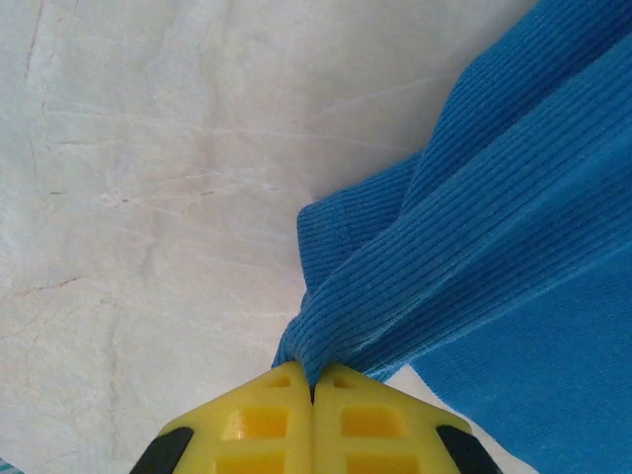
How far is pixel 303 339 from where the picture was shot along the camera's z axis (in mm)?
85

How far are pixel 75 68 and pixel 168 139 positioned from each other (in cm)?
3.4

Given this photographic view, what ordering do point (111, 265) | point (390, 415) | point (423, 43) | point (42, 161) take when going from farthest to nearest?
point (111, 265)
point (42, 161)
point (423, 43)
point (390, 415)

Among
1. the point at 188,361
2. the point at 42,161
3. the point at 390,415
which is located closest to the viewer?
the point at 390,415

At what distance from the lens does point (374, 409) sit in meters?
0.070

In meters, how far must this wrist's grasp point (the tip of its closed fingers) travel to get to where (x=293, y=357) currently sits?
0.010

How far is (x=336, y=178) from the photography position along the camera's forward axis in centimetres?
12.1

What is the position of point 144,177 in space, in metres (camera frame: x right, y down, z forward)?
(-0.057, -0.021, 0.132)

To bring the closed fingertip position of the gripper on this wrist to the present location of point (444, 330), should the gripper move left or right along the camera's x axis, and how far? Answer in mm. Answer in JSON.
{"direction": "right", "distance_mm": 30}

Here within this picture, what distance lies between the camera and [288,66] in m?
0.106

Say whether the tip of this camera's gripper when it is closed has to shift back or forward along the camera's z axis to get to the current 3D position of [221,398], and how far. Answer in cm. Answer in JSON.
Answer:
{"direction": "back", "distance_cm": 2.0}

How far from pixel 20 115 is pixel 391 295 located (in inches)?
5.26

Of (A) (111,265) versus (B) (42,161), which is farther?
(A) (111,265)

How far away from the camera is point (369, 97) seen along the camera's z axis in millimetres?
107

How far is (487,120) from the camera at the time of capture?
92 millimetres

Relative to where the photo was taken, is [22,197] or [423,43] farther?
[22,197]

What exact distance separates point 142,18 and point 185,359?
0.455 ft

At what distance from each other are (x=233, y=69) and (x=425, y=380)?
12.8 cm

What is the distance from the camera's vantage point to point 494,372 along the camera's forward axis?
5.63 inches

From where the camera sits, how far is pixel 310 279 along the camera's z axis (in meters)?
0.119

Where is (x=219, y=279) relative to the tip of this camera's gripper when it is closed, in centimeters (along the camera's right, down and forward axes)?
(-3.6, -1.9, 5.7)

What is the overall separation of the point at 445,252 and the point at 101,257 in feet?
0.442

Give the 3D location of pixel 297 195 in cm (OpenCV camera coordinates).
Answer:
(-0.4, -1.4, 12.6)

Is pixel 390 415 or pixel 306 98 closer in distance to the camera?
pixel 390 415

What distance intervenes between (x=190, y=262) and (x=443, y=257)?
10.1 centimetres

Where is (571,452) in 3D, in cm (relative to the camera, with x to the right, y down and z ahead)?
(10.7, 8.8, 15.7)

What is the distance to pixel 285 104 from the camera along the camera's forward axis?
4.39 inches
